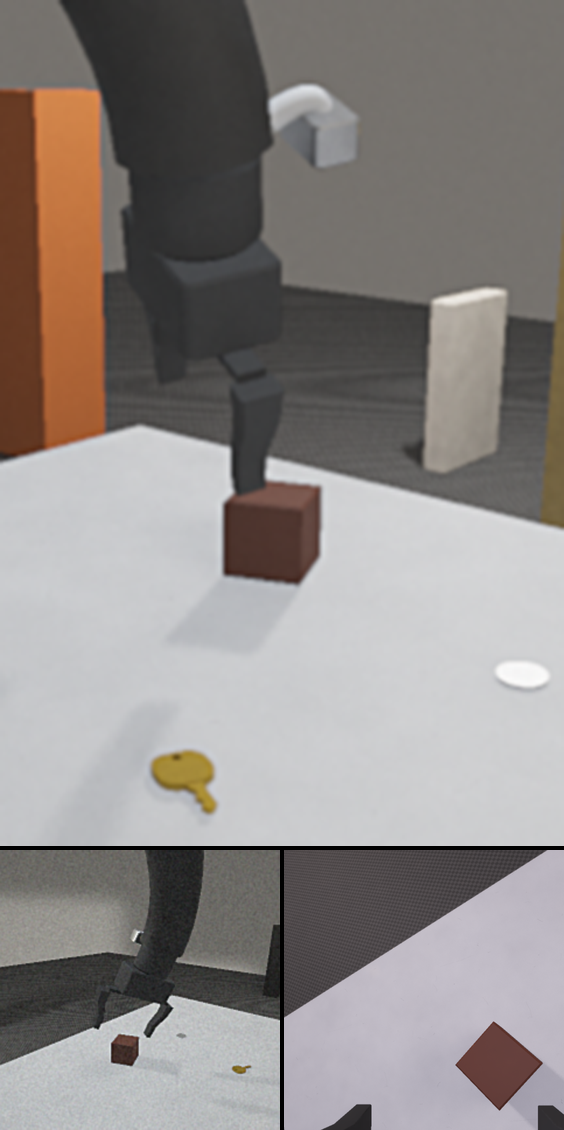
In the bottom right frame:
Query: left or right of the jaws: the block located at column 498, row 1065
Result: right
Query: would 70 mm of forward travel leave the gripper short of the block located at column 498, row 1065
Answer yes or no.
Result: No
